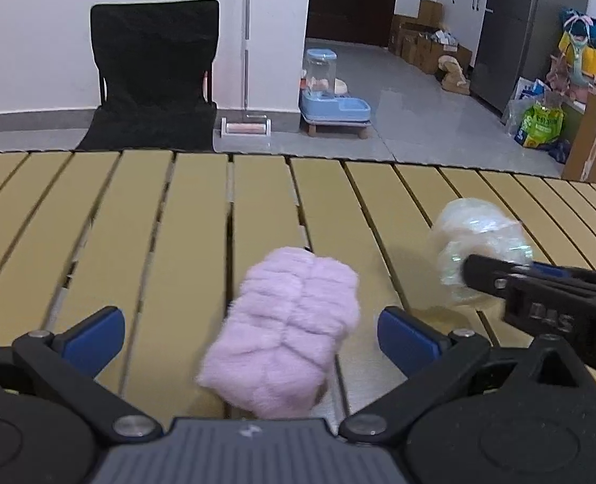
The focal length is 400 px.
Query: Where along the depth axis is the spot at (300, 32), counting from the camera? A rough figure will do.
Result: About 140 centimeters
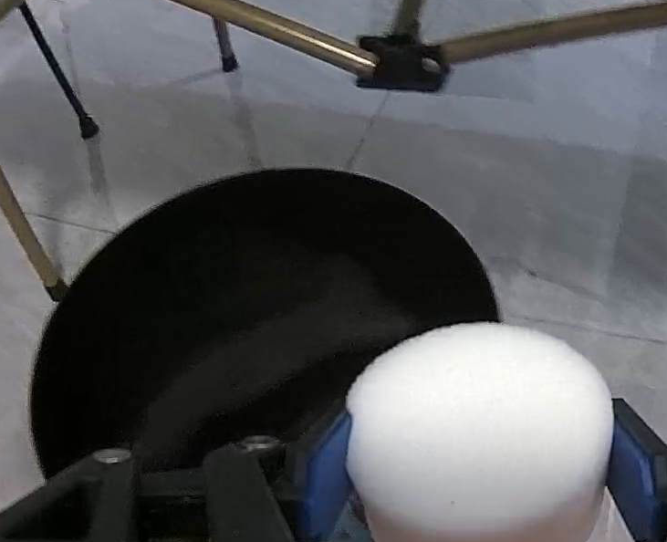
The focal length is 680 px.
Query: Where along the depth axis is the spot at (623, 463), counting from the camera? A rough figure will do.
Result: About 11 centimeters
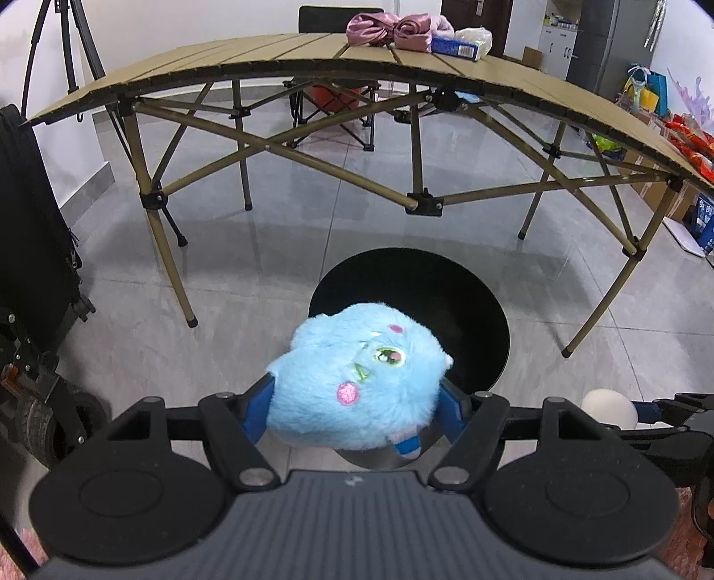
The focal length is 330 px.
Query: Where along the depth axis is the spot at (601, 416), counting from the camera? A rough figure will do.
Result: About 20 centimeters
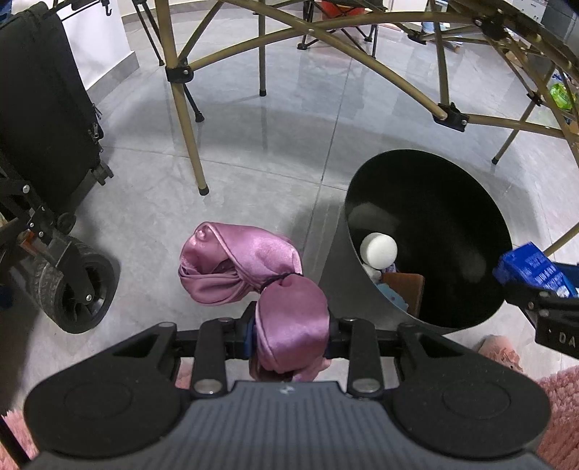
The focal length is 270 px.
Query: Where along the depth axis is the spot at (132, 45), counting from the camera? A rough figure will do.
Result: About 115 centimeters
